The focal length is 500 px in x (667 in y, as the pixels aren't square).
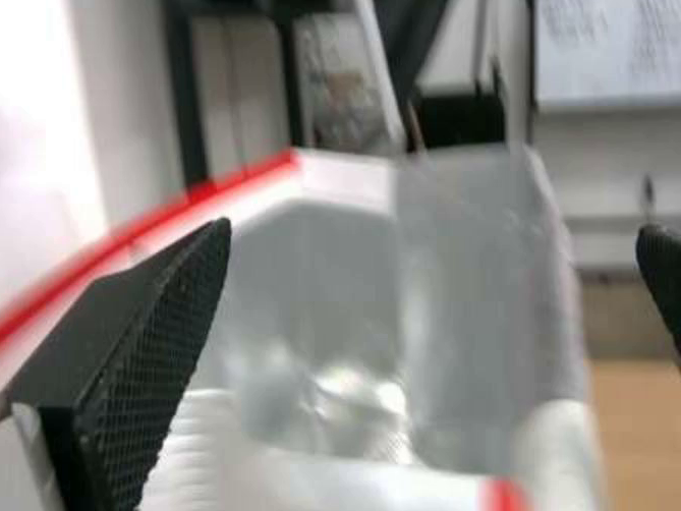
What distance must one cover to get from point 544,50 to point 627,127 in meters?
0.598

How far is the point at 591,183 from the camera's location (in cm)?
241.5

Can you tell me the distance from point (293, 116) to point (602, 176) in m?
1.847

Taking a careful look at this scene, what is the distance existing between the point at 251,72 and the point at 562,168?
6.124ft

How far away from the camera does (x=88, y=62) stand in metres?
0.773

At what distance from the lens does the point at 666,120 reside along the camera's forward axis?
2220mm

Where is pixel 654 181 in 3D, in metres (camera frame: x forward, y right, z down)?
(2.314, 1.574, -0.274)

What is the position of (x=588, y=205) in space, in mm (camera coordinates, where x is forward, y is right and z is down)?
(2450, 1296, -194)

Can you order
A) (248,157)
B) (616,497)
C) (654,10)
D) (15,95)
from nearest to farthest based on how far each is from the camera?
(616,497) → (15,95) → (248,157) → (654,10)

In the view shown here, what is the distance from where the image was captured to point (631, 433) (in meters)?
0.588

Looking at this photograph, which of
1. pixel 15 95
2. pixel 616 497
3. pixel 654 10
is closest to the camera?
pixel 616 497

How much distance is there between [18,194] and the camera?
0.869 metres

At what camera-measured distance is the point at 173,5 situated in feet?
2.565

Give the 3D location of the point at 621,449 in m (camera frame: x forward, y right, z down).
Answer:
(0.567, 0.335, 0.174)

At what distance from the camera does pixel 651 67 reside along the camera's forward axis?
1950mm

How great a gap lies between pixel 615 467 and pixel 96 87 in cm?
82.4

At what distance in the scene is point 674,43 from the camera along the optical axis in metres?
1.905

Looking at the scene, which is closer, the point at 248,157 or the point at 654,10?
the point at 248,157

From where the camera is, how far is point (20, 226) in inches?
34.23

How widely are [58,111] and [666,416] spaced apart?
3.090 feet

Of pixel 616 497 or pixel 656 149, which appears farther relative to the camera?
pixel 656 149

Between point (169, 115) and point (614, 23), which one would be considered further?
point (614, 23)

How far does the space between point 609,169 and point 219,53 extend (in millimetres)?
2095
